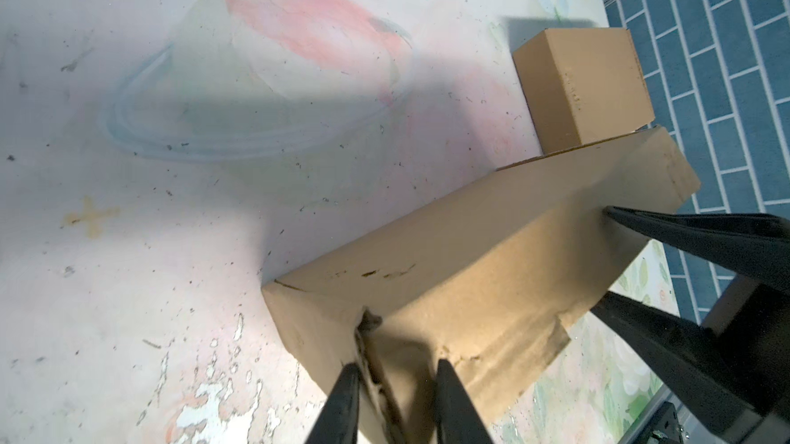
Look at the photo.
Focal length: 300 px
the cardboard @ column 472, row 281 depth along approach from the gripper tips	2.3 centimeters
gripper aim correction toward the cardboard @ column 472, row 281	2.9 centimeters to the right; 1.5 centimeters up
